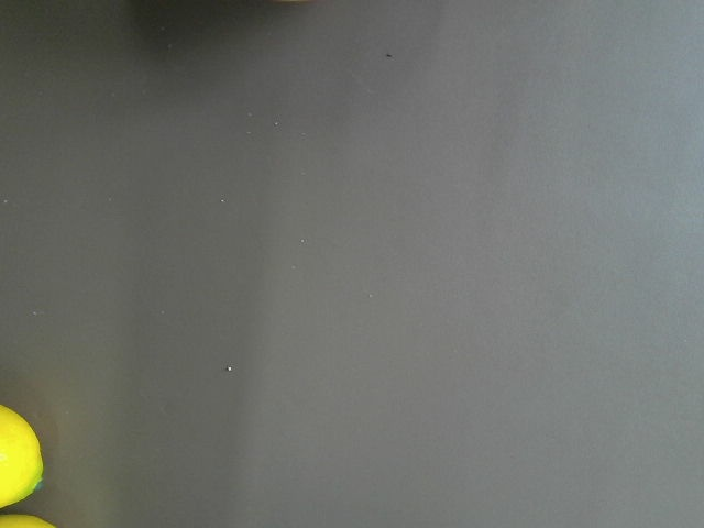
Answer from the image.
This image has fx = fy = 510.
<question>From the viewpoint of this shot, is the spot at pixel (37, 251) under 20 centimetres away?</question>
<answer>Nope.</answer>
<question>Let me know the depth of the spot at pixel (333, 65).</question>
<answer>33.5 centimetres.</answer>
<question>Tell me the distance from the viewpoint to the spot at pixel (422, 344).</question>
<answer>35.5 centimetres.</answer>
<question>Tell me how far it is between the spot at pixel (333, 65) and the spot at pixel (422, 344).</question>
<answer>19.8 centimetres.</answer>
